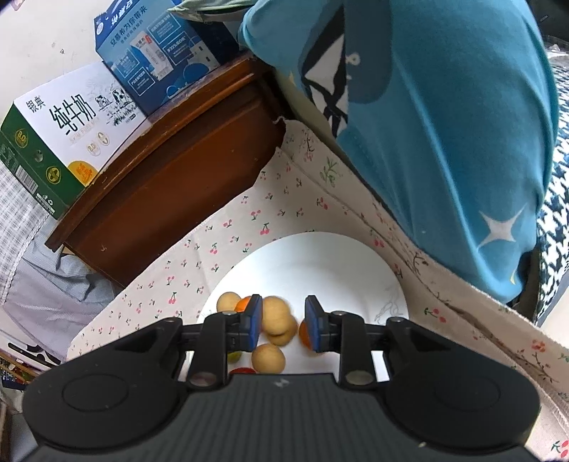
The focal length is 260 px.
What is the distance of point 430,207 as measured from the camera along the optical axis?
0.100 meters

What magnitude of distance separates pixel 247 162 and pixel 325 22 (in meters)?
0.293

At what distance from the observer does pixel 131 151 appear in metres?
0.299

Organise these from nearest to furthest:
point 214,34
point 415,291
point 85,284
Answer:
point 415,291, point 214,34, point 85,284

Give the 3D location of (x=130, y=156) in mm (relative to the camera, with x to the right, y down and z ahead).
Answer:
(-200, -111, 303)

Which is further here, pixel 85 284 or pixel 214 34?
pixel 85 284

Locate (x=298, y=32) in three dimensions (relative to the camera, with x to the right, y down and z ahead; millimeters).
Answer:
(10, -117, 116)

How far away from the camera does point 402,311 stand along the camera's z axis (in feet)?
0.556

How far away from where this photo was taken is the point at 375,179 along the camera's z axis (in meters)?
0.133

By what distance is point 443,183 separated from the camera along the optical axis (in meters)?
0.082

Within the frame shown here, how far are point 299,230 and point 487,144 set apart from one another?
23.5 cm

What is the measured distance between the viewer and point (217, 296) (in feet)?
0.893

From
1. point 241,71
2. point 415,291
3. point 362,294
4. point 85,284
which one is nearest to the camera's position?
point 415,291

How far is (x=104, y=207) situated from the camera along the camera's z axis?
1.151 ft

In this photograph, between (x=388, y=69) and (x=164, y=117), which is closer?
(x=388, y=69)

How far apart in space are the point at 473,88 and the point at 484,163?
2.7 cm

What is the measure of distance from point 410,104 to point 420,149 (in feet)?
0.059

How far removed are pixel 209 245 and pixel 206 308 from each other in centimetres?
10.5

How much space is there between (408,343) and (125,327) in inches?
15.56

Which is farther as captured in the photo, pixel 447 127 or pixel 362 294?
pixel 362 294

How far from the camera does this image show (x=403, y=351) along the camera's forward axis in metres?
0.066

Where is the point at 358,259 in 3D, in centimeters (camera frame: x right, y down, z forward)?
(6.6, 1.7, 21.8)

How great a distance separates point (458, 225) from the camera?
0.089m
